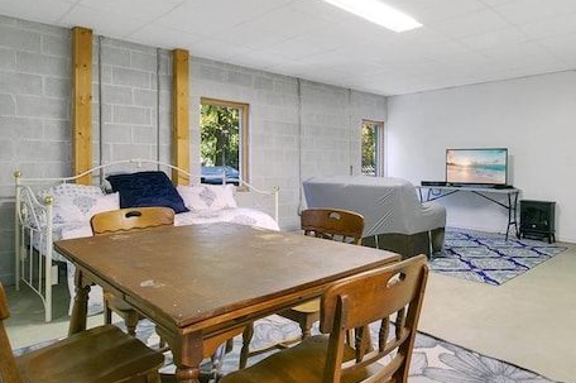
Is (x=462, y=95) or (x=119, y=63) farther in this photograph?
(x=462, y=95)

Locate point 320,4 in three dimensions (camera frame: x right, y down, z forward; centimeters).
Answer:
(27, -156, 315)

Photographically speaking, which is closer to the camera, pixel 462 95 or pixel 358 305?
pixel 358 305

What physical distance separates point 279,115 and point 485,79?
3265mm

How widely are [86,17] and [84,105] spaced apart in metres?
0.83

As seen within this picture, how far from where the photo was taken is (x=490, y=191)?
222 inches

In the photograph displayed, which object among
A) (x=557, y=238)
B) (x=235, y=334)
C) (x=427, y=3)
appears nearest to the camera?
(x=235, y=334)

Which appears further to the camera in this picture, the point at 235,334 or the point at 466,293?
the point at 466,293

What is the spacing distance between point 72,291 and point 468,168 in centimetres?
562

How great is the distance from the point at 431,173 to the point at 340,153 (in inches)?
68.7

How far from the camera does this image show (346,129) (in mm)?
6758

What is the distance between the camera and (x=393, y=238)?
13.8 ft

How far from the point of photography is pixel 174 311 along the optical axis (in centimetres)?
98

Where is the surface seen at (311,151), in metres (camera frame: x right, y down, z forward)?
(0.39, -0.66, 6.21)

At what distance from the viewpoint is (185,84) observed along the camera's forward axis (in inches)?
181

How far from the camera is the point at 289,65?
5176 mm

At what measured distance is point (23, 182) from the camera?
374cm

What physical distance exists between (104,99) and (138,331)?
255 cm

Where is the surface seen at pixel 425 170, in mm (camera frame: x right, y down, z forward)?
(2549, -401, 6956)

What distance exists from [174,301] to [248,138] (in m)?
4.54

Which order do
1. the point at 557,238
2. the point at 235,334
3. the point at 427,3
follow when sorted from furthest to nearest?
1. the point at 557,238
2. the point at 427,3
3. the point at 235,334

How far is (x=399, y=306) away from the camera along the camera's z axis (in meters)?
1.01

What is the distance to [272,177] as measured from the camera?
5714 millimetres
